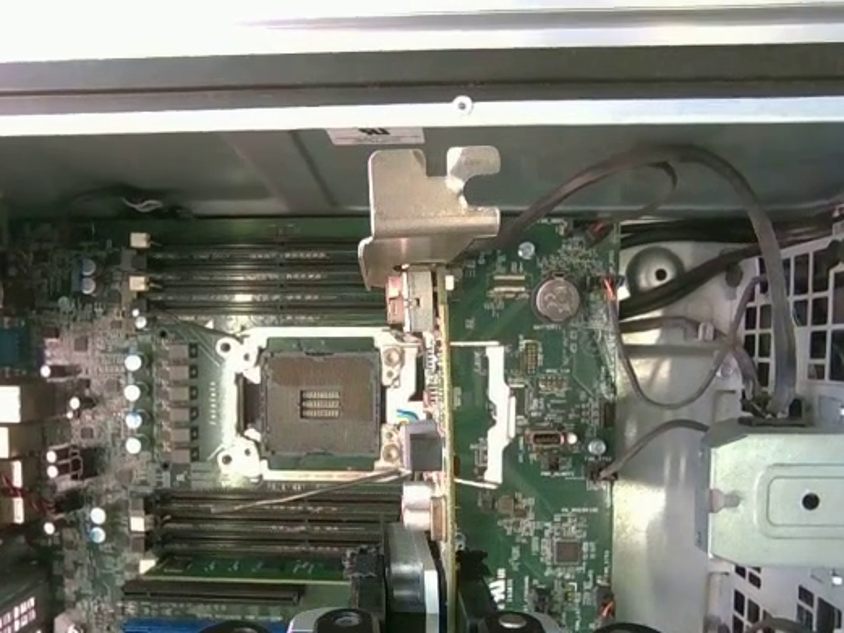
Operator: Does the CPU socket fit in 3.7 centimeters of space side to side?
Robot: nope
Operator: What is the distance between the CPU socket seen at (315, 403) and the green motherboard seen at (538, 429), measured point to point? No need to be exact. Use a full sentence.
Robot: The estimated distance from the green motherboard to the CPU socket is 11 centimeters.
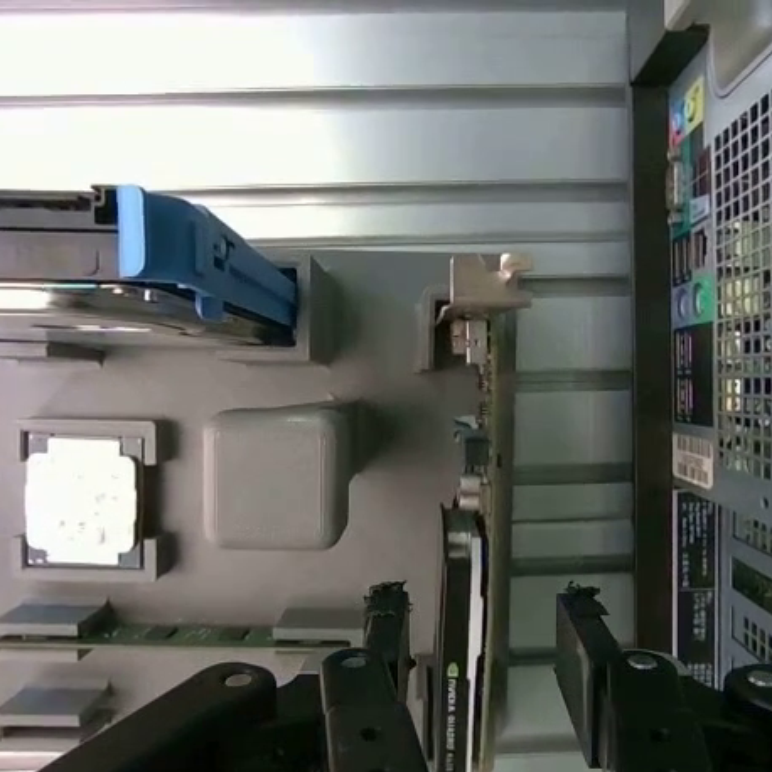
Operator: Does the grey block fit in 7 centimeters of space side to side?
Robot: yep
Operator: What is the distance between the tray seen at (364, 356) and the gpu seen at (471, 573), measured point to point? No need to be exact. Use a full sentence.
Robot: The estimated distance from the gpu to the tray is 11 centimeters.
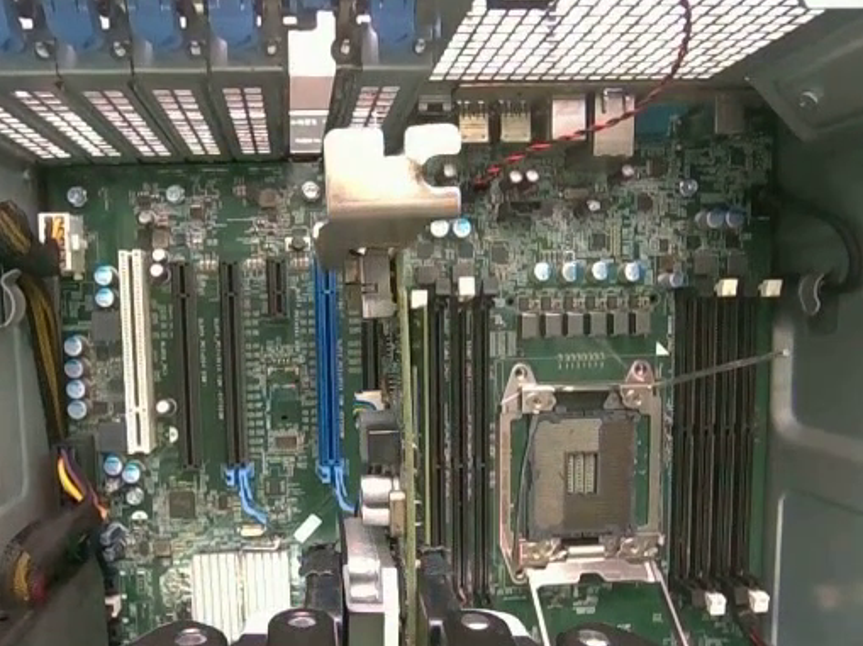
Operator: Does the empty CPU socket fit in 10 centimeters of space side to side?
Robot: yep
